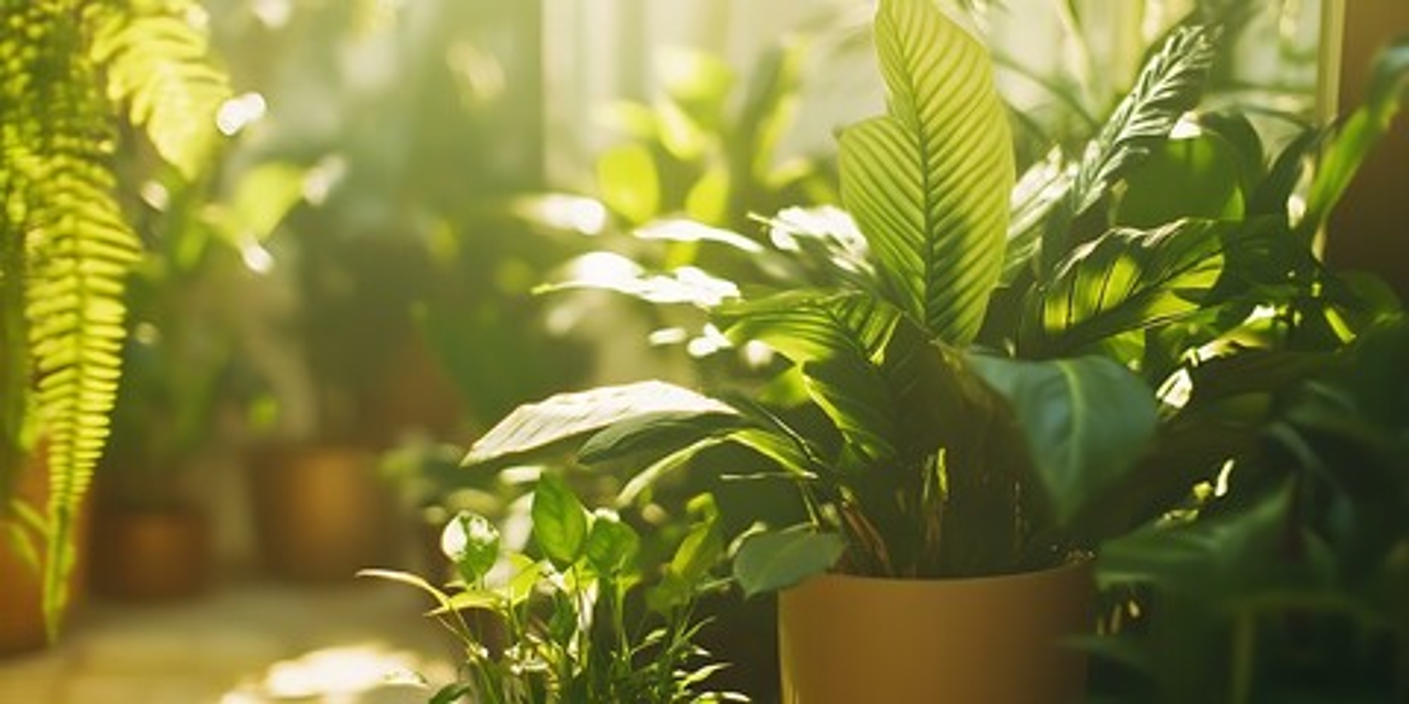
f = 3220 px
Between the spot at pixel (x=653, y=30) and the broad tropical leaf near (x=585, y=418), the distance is 1.52 metres.
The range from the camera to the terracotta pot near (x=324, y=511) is 3.81 metres.
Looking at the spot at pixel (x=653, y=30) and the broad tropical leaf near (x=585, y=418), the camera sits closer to the broad tropical leaf near (x=585, y=418).
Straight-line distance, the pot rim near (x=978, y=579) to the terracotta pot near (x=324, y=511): 1.58 metres.
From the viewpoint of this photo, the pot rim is 2.37 metres away.
